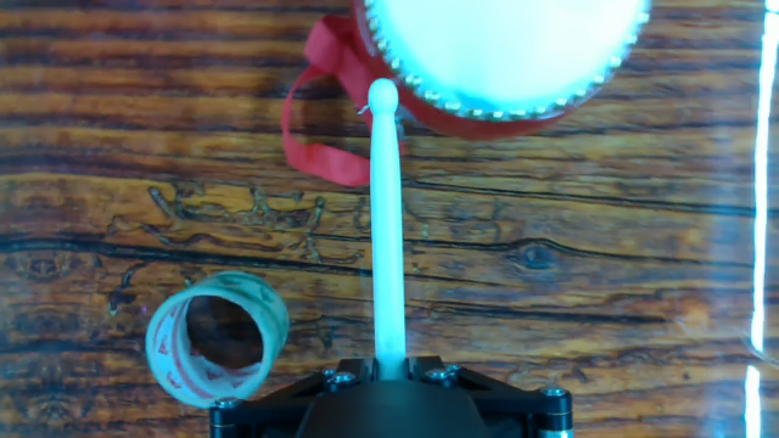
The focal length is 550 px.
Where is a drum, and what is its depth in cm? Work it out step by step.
Position in the image: (496, 62)
Edges: (371, 69), (616, 69)
Size in the image = 616 - 371 = 245 px
Actual size ≈ 14.5 cm
Distance from the camera = focal length * actual size / size in the image = 550 * 14.5 / 245 = 32.6 cm
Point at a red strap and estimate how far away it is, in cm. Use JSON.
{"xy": [320, 159], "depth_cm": 41.8}
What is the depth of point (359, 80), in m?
0.41
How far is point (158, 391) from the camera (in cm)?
45.1
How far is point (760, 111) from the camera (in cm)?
42.6
